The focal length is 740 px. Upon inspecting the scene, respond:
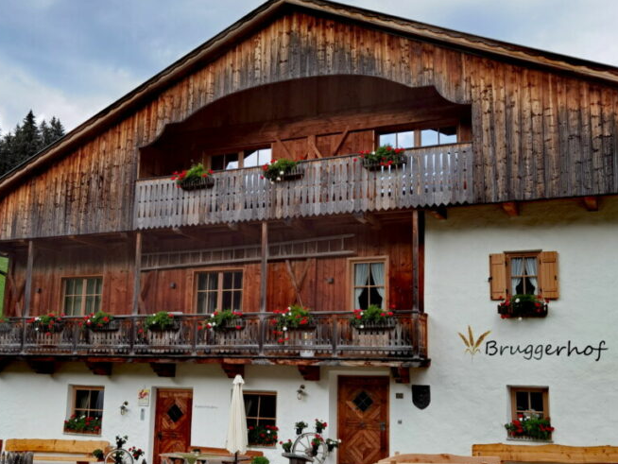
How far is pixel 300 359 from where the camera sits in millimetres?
16867

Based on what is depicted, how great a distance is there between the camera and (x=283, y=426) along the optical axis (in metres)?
17.6

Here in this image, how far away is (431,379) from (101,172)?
1051cm

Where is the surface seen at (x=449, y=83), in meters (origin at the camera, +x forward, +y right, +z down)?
(17.29, 3.19, -3.39)

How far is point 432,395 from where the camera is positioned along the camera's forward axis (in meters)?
16.7

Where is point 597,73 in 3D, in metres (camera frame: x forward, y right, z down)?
(15.83, 5.94, -3.27)

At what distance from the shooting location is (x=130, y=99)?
20.2 metres

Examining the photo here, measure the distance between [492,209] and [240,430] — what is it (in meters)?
7.64

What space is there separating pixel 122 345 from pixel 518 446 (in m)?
9.78

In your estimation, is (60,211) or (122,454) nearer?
(122,454)

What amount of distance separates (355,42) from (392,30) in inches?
38.3

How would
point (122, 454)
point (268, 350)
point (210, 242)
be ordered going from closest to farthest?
point (122, 454)
point (268, 350)
point (210, 242)

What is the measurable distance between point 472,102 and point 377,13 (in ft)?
10.6

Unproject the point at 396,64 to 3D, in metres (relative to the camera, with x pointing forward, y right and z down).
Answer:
(17.78, 2.05, -3.95)

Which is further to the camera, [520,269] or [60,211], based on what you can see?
[60,211]

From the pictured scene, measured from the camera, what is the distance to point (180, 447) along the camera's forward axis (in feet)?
62.7

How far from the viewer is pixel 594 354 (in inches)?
622

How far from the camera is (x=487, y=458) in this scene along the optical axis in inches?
508

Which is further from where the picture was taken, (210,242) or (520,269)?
(210,242)

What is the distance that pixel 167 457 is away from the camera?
15893mm

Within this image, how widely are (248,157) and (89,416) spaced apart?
837cm

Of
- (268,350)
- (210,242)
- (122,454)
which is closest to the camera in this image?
(122,454)

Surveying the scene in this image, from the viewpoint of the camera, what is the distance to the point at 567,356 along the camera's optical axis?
52.4 feet
